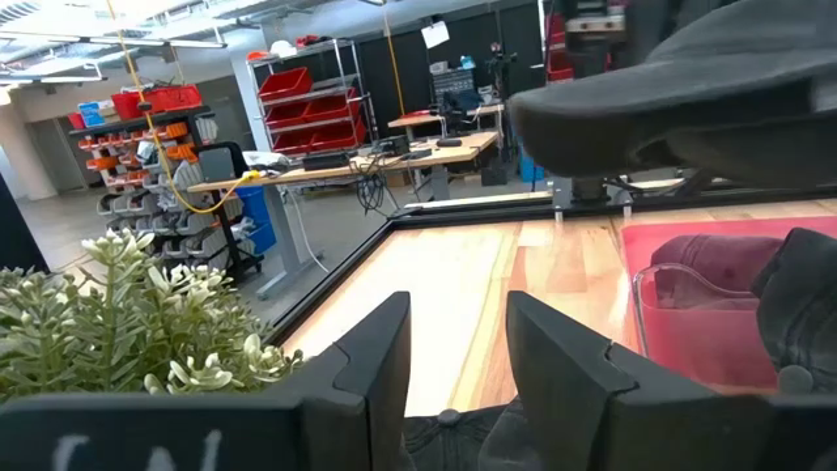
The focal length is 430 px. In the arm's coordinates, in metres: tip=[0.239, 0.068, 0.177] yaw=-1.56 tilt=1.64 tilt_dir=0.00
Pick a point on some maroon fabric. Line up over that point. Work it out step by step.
Maroon fabric: at (727, 257)
Spot straight below the gripper: below the picture
Offset right in the picture ≈ 0.219 m
Offset up in the picture ≈ 0.218 m
Picture right, in the arm's axes = (cos(yaw), sin(yaw)) = (cos(-1.56), sin(-1.56)) = (0.011, -1.000)
Picture up, in the arm's axes = (-sin(yaw), cos(yaw)) = (1.000, 0.011)
Move = offset right · picture right + offset up · picture up = 0.219 · (0.011, -1.000) + 0.218 · (1.000, 0.011) = (0.220, -0.217) m
Goal = tip + move = (0.239, 0.068) + (0.220, -0.217) = (0.459, -0.149) m
Distance to move = √(0.220² + (-0.217)²) = 0.309 m
Lined up before the move (within 0.02 m)? 0.309 ≥ 0.02, so no
